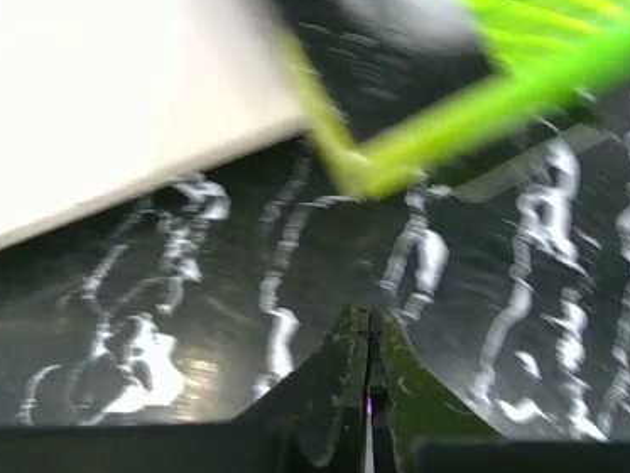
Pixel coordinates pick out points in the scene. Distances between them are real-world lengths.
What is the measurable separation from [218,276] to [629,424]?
7.57 inches

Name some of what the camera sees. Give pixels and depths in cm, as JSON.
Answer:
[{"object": "blurred green pack", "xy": [517, 17], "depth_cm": 17.9}, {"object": "white board", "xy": [43, 49], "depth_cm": 24.1}]

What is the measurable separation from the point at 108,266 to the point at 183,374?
0.057 metres

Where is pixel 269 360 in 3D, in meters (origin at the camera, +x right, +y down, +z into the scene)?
(-0.019, 0.054, 0.288)

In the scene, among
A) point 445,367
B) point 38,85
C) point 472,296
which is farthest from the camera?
point 472,296

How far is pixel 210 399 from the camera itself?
0.943 ft

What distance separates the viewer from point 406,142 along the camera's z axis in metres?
0.177

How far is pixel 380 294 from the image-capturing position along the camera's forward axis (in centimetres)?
28.9

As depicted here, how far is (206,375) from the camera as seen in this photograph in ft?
0.947

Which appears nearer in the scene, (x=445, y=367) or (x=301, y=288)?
(x=445, y=367)

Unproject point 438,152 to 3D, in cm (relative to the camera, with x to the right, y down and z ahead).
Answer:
(3.5, -2.4, 18.7)

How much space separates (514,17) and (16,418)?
0.254 meters

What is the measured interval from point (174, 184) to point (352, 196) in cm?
7.9

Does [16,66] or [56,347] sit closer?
[16,66]

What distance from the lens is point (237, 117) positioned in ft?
0.769

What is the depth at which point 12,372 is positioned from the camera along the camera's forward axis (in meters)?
0.293

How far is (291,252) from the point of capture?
294 millimetres

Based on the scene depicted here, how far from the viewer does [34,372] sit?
0.293 meters
